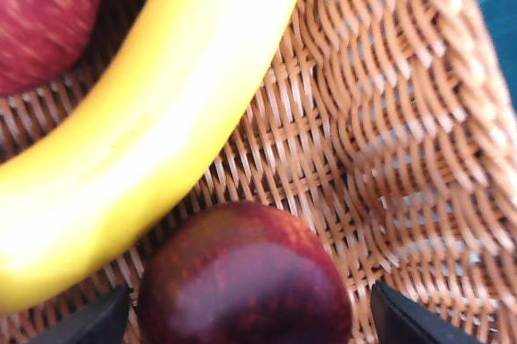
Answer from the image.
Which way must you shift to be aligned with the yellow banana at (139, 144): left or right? Left.
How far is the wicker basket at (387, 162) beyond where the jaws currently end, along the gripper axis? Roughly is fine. 4 cm.
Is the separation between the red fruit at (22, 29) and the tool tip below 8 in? Yes.
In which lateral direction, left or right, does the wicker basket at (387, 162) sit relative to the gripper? Right.
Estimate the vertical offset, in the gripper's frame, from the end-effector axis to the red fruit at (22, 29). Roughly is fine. 7 cm up.
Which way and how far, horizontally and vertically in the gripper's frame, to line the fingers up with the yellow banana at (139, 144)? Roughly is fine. 3 cm to the left, then 5 cm up.
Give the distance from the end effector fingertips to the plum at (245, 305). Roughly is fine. 3 cm.
